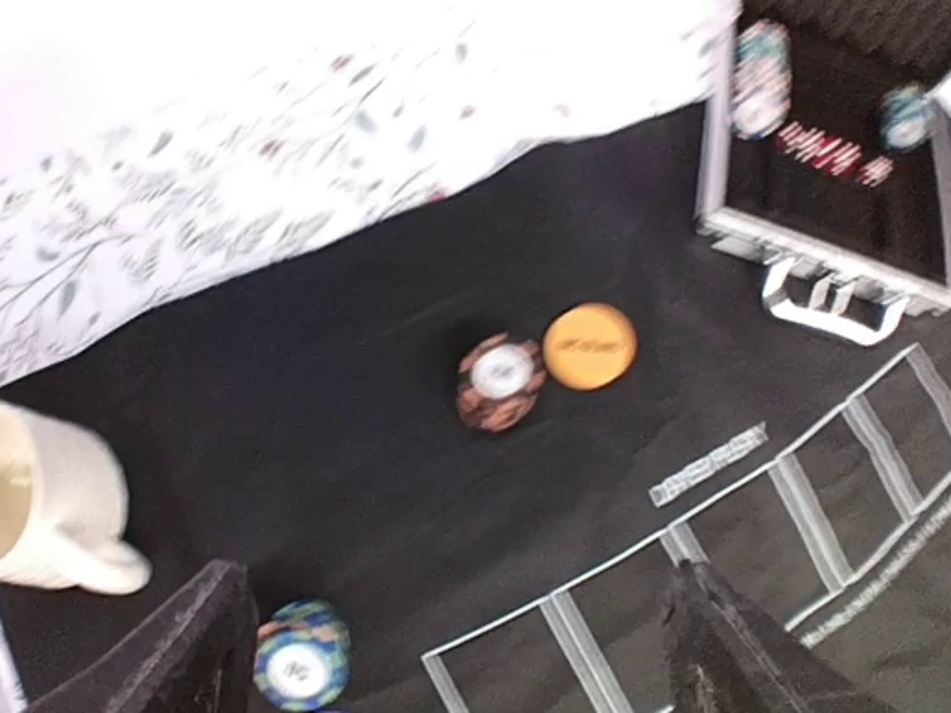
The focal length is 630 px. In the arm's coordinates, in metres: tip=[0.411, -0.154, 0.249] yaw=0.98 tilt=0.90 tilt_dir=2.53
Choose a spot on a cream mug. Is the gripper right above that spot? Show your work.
Cream mug: pixel (39, 485)
Spot straight below the gripper: (451, 574)
Error right in the picture ~ -0.200 m
Error up in the picture ~ 0.024 m
Picture right, in the arm's axes = (cos(yaw), sin(yaw)) = (cos(0.98), sin(0.98)) = (0.557, 0.830)
Picture up, in the arm's axes = (-sin(yaw), cos(yaw)) = (-0.830, 0.557)
Move = error right * picture right + error up * picture up = -0.200 * (0.557, 0.830) + 0.024 * (-0.830, 0.557) = (-0.131, -0.153) m
Goal = tip + move = (0.411, -0.154) + (-0.131, -0.153) = (0.280, -0.307) m
Length of the move = sqrt((-0.131)**2 + (-0.153)**2) = 0.201 m
Lined up (within 0.02 m)? 0.201 >= 0.02, so no
